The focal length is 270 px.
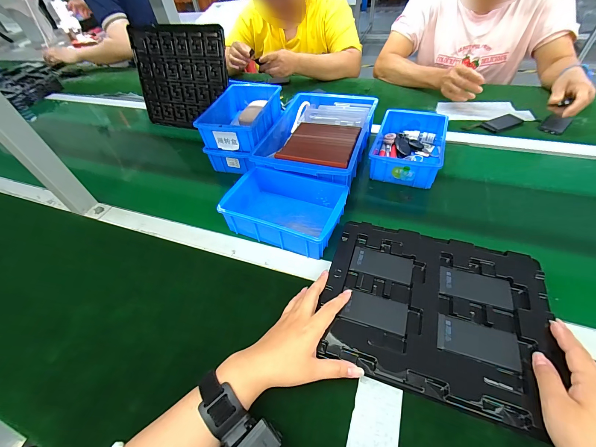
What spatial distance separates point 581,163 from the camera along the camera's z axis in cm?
55.3

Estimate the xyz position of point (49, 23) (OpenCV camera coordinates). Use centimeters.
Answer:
(-149.5, -120.2, 161.4)

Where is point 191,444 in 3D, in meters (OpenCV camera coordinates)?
(-0.102, 0.212, 0.260)

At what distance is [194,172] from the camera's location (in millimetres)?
1009

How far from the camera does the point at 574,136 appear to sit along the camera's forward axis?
23.99 inches

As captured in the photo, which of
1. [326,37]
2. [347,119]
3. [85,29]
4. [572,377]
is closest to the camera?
[572,377]

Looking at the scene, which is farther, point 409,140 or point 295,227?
point 409,140

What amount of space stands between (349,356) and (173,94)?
81.0 centimetres

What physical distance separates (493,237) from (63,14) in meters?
2.465

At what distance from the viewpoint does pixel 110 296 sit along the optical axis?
1.403 feet

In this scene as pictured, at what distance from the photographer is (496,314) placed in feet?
1.119

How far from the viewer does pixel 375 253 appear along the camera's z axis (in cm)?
41.9

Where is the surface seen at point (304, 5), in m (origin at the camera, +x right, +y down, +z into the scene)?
(0.026, -0.806, 0.998)

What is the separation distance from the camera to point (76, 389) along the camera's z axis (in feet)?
1.149

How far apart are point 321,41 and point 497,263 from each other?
3.182 ft

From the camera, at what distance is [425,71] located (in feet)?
2.653

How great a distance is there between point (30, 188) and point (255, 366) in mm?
707

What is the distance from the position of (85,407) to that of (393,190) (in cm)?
59.0

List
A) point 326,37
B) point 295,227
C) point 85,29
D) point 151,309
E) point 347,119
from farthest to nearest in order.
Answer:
point 85,29
point 326,37
point 347,119
point 295,227
point 151,309

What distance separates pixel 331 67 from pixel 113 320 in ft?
3.072

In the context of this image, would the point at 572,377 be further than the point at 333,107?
No

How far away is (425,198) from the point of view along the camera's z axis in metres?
0.527

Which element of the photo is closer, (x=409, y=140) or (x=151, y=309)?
(x=151, y=309)
